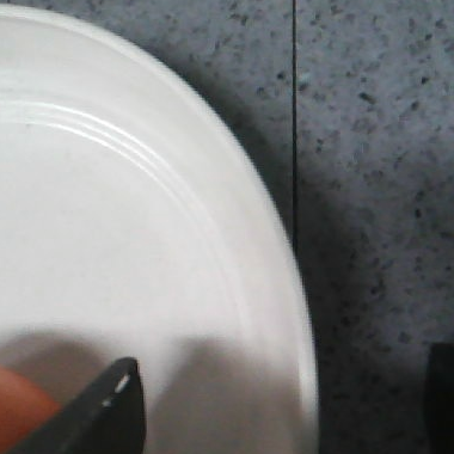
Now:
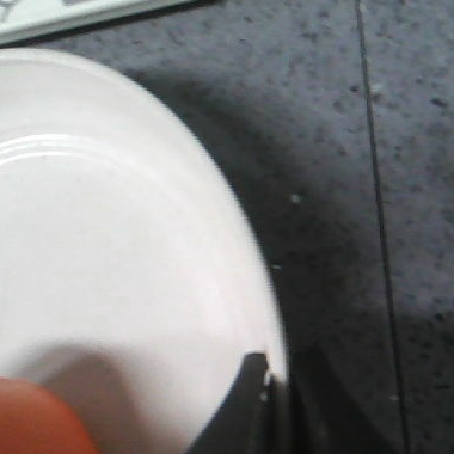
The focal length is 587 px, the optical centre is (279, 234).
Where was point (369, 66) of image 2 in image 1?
[299, 54]
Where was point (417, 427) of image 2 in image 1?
hidden
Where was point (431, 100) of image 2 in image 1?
[360, 95]
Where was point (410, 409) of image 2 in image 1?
hidden
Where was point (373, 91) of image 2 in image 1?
[300, 80]
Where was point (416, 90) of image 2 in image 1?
[345, 82]
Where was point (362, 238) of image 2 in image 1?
hidden
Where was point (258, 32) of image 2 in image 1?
[188, 9]
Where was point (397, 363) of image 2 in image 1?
hidden
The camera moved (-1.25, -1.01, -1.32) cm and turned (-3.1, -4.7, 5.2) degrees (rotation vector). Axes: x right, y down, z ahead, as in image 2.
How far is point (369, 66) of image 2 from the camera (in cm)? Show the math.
In image 1: (299, 54)
Lens distortion: small
Corrected for the turn = (299, 54) rotated by (3.1, 4.7, -5.2) degrees = (330, 14)
Shift in y = 14 - 66 = -52 px
Pixels from centre = 14 - 234 = -220 px
Depth = (focal length · move down - pixels from centre · move ahead) / shift = (587 · (-1.01) - (-220) · (-1.32)) / (-52) = (-592.87 - 290.4) / (-52) = -883.27 / (-52) = 17.0 cm
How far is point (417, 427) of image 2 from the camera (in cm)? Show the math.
In image 1: hidden, so can't triangulate
Depth by eye ≈ 14.6 cm
